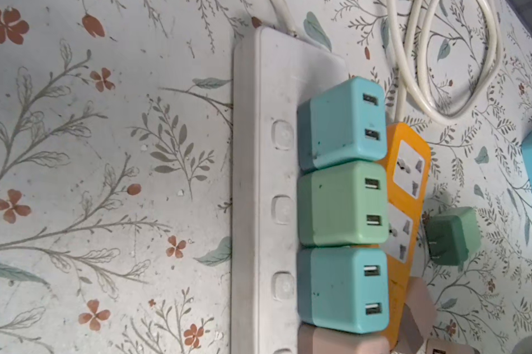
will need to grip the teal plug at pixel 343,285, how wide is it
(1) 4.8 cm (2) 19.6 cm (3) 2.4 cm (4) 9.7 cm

(1)

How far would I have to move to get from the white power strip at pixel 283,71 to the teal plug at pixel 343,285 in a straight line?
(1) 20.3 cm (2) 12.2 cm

(2)

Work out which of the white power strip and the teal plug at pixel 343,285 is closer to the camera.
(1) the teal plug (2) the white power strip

(1)

